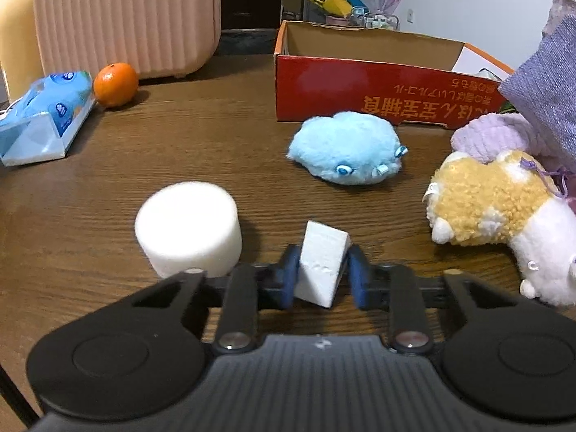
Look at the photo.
Which has less clearance from the photo's bottom edge, the white foam block at (x=325, y=247) or the blue plush toy? The white foam block.
A gripper starting at the camera moves straight at a fixed speed. Which of the white foam block at (x=325, y=247) or the blue plush toy takes more time to reach? The blue plush toy.
